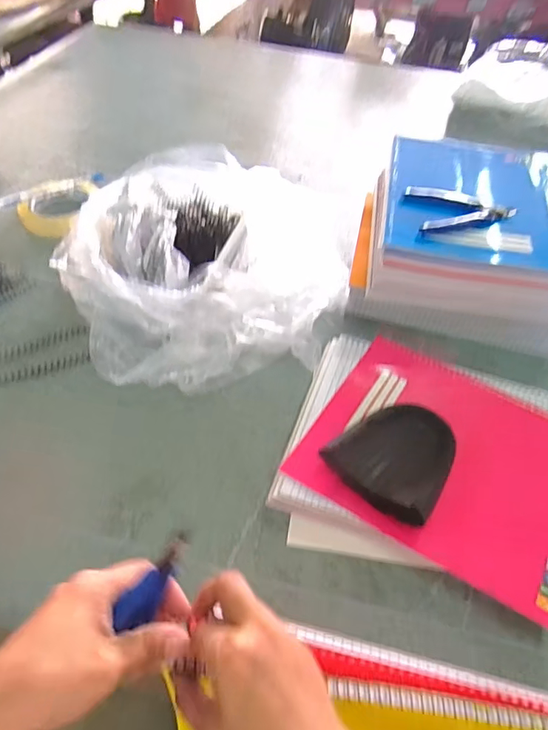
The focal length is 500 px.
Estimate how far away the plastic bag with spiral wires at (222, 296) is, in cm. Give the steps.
Edges: (52, 268), (349, 268)
Real size ≈ 34.6 cm
Size in pixels = 349 - 52 = 297 px
Distance = focal length · real size / size in pixels = 500 · 34.6 / 297 = 58.2 cm
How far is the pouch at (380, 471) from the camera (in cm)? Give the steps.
Edges: (327, 443), (427, 520)
Real size ≈ 10.7 cm
Size in pixels = √((427 - 327)² + (520 - 443)²) = 126 px
Distance = focal length · real size / size in pixels = 500 · 10.7 / 126 = 42.5 cm
